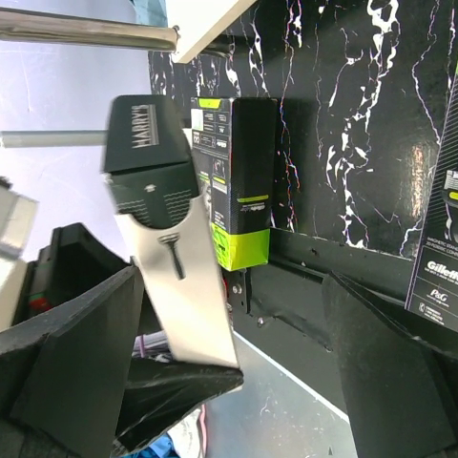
From fingertips to the box seen at (234, 129), what's the distance, in cm? approximately 24.3 cm
